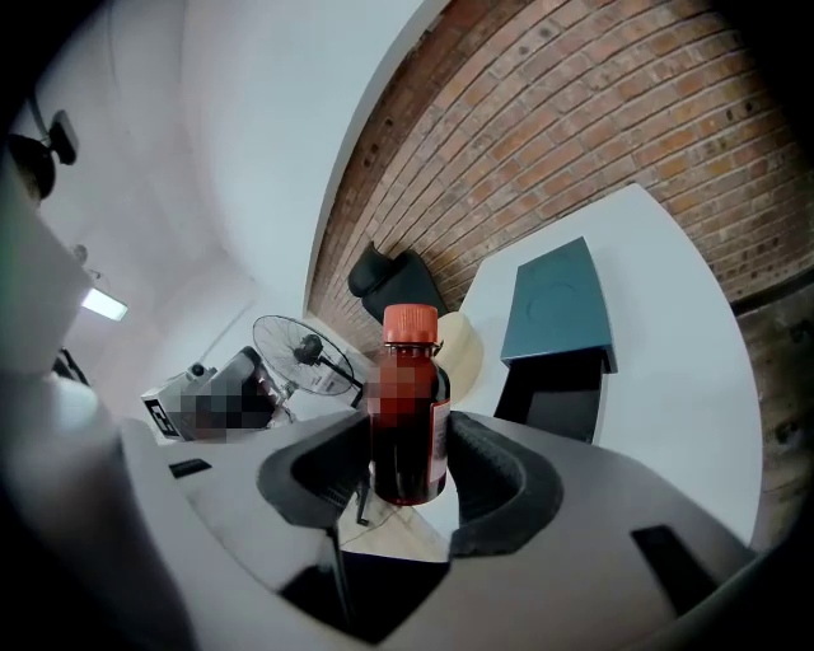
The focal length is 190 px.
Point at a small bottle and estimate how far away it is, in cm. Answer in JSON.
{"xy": [407, 407], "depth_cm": 8.7}
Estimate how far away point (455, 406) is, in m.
0.38
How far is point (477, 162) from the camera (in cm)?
50.8
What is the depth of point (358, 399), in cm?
280.9
